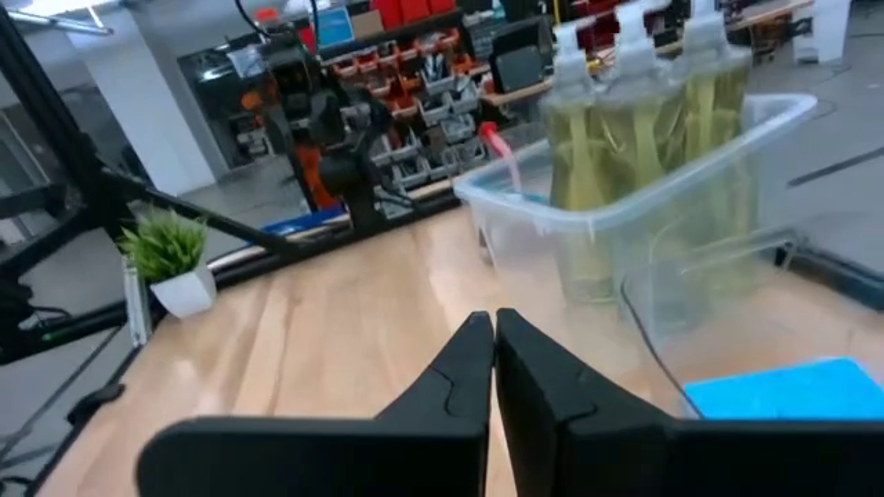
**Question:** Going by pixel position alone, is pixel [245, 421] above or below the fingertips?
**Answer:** below

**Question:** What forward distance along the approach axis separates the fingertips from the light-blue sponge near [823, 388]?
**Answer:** 122 millimeters

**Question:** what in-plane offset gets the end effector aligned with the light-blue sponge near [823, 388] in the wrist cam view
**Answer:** right 217 millimeters; down 115 millimeters

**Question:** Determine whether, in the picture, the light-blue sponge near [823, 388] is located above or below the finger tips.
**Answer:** below

